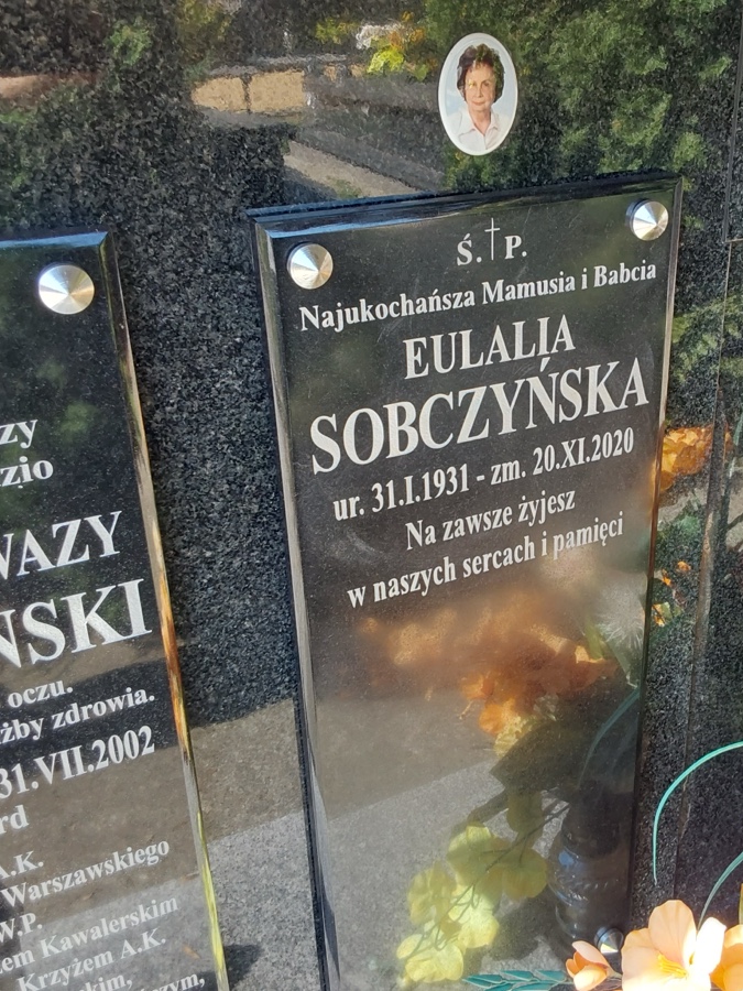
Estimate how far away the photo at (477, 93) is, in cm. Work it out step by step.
Edges: (477, 33), (477, 155)
Physical size ≈ 9.1 cm
Size in pixels = 155 − 33 = 122 px
Focal length ≈ 1070 px
Depth = focal length × physical size ÷ size in pixels = 1070 × 9.1 ÷ 122 = 79.8 cm
